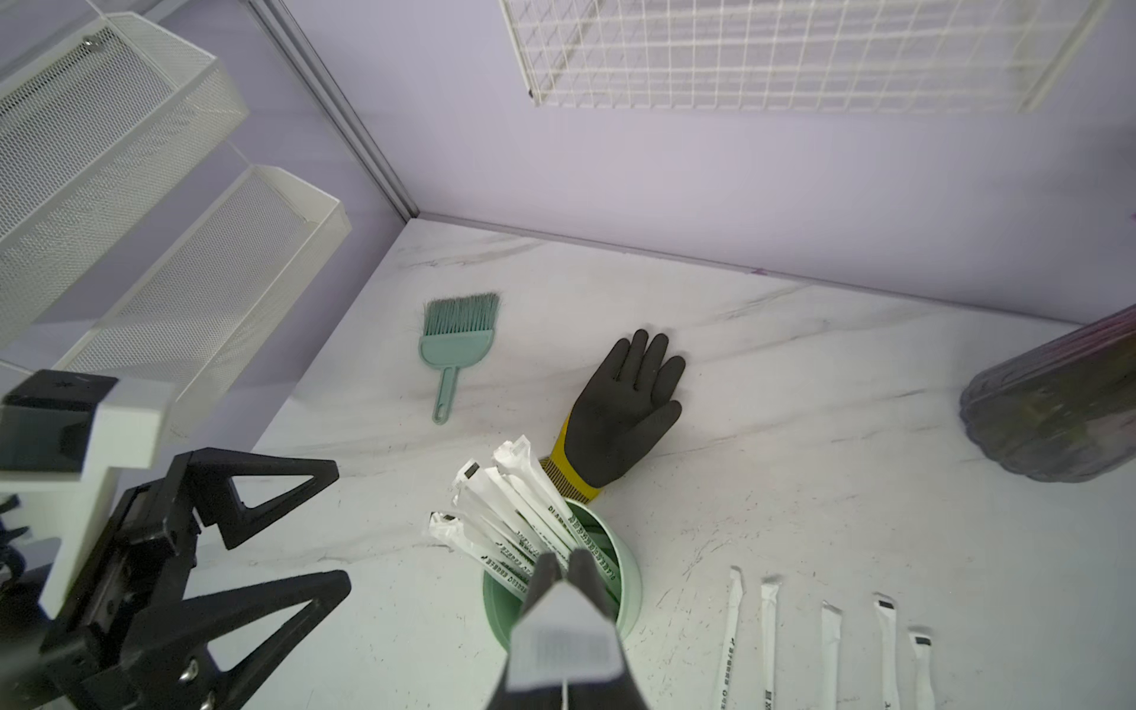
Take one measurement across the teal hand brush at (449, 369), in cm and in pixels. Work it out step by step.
Real size ≈ 18.8 cm
Endpoints: (439, 424), (464, 297)
Size in the image = √((464 − 439)² + (424 − 297)²) = 129 px
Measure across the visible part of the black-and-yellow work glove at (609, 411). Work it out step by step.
Real size ≈ 10.5 cm
Endpoints: (582, 392), (654, 444)
Size in the image = √((654 − 582)² + (444 − 392)²) = 89 px
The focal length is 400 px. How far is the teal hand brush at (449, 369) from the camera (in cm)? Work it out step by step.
Distance from the camera = focal length × real size / size in the image = 400 × 18.8 / 129 = 58.3 cm
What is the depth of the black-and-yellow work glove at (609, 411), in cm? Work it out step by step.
Distance from the camera = focal length × real size / size in the image = 400 × 10.5 / 89 = 47.2 cm
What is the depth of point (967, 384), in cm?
41.1
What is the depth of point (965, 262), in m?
0.423
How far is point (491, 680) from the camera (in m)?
0.391
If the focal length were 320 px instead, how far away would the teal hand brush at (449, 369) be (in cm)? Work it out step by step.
Distance from the camera = focal length × real size / size in the image = 320 × 18.8 / 129 = 46.6 cm
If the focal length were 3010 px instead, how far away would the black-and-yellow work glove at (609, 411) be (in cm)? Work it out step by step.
Distance from the camera = focal length × real size / size in the image = 3010 × 10.5 / 89 = 355.1 cm
